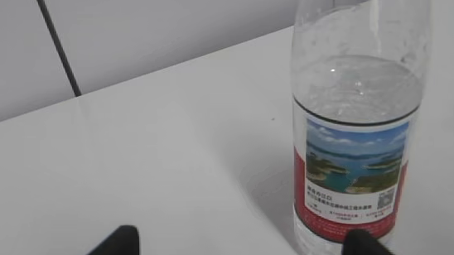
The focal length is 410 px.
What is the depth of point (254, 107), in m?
0.413
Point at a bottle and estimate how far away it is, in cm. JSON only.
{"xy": [336, 119], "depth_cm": 18.6}
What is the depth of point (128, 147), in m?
0.385
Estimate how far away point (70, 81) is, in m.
0.472
